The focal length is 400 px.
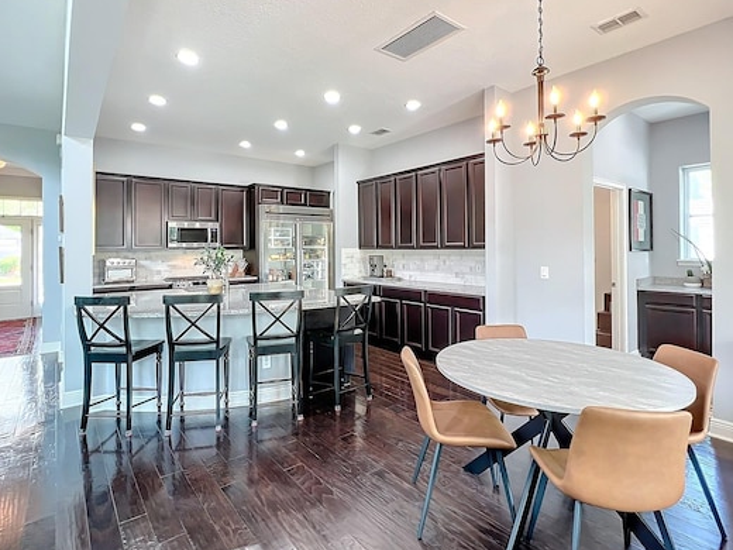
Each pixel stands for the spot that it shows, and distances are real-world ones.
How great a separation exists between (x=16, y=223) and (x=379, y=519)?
9.37m

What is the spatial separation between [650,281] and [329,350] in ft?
14.0

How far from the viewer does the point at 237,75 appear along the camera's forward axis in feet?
11.8

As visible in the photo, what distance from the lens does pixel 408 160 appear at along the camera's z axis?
19.9 feet

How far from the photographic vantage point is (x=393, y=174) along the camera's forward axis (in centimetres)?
583

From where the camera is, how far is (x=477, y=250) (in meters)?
5.24

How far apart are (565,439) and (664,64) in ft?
9.81

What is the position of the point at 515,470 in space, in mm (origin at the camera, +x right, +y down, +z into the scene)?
(940, 1226, 2614)

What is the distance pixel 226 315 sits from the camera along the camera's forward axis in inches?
134

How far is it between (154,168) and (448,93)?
460 cm

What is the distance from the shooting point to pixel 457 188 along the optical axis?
4.95m

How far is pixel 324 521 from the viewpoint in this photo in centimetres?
213

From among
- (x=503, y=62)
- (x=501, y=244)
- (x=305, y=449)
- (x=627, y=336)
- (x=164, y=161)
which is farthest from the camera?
(x=164, y=161)

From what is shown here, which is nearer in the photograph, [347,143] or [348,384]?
[348,384]

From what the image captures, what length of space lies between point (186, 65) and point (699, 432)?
434 centimetres

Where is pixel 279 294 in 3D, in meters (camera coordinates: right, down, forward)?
(-0.67, 0.14, 3.09)

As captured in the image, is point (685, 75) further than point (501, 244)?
No

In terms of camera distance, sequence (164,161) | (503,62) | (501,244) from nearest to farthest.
(503,62), (501,244), (164,161)

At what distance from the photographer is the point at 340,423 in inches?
129

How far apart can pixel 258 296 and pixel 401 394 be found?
175cm

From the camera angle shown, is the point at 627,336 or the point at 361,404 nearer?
the point at 361,404

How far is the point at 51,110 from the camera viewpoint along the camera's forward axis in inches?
177

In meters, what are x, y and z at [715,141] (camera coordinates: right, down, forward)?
(2.58, -0.99, 2.92)
